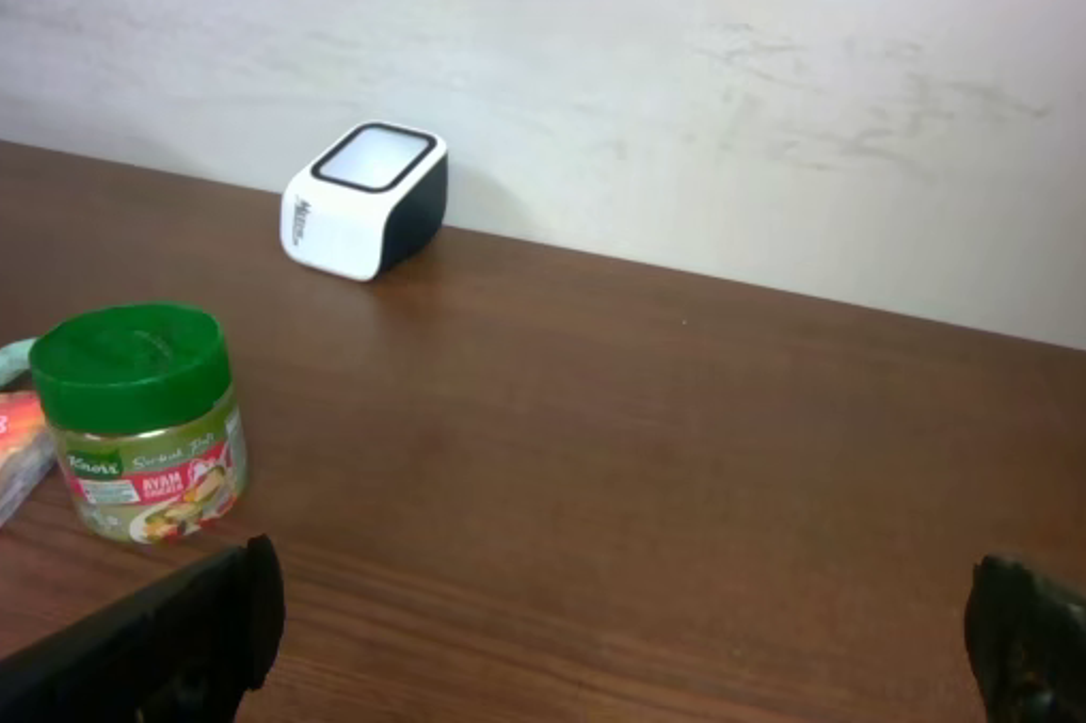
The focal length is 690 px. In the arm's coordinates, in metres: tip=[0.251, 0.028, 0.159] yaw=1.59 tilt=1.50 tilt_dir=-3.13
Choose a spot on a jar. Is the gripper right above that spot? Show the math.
Jar: pixel (131, 361)
Going straight down, the gripper lands: below the image
Offset right in the image ≈ -0.176 m
Offset up in the image ≈ 0.161 m
Image right, in the arm's axes = (cos(yaw), sin(yaw)) = (cos(1.59), sin(1.59)) = (-0.019, 1.000)
Image up, in the arm's axes = (-sin(yaw), cos(yaw)) = (-1.000, -0.019)
Move = offset right × image right + offset up × image up = -0.176 × (-0.019, 1.000) + 0.161 × (-1.000, -0.019) = (-0.158, -0.179) m
Goal = tip + move = (0.251, 0.028) + (-0.158, -0.179) = (0.093, -0.151) m
Length of the move = √((-0.158)² + (-0.179)²) = 0.239 m
Lined up (within 0.02 m)? 0.239 ≥ 0.02, so no
